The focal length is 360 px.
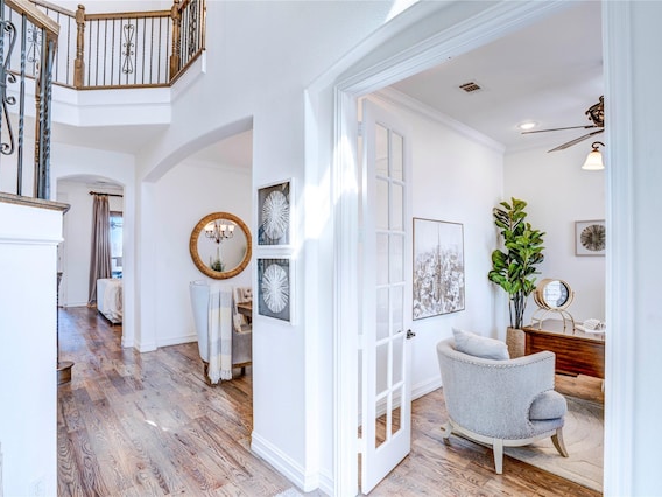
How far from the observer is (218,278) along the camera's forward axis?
6023 millimetres

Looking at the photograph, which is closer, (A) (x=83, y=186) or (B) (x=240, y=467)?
(B) (x=240, y=467)

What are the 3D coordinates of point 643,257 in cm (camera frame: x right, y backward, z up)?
(93, -107, -3)

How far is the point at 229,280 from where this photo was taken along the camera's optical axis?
6161mm

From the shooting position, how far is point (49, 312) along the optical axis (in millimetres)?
1584

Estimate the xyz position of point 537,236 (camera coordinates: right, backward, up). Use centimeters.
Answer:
(256, -448, 15)

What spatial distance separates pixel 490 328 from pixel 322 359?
3.41 m

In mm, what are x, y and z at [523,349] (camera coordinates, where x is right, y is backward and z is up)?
(2246, -4210, -1173)

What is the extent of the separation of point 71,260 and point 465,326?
9.51m

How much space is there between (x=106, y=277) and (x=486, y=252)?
911 centimetres

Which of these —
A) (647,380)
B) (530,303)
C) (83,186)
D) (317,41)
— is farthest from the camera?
(83,186)

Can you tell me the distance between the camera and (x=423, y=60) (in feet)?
5.58

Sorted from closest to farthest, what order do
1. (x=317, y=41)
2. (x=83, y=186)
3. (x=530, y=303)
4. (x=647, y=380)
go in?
(x=647, y=380) < (x=317, y=41) < (x=530, y=303) < (x=83, y=186)

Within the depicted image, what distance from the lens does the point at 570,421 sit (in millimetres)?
3095

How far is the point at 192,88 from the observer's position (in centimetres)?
366

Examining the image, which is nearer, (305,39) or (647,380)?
(647,380)

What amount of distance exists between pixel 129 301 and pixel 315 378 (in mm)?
4394

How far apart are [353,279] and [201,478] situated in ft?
5.29

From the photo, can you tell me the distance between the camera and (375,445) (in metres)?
2.32

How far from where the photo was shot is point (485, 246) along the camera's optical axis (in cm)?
472

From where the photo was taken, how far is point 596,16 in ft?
7.48

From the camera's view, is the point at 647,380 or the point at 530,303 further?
the point at 530,303

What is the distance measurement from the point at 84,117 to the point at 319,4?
11.8ft
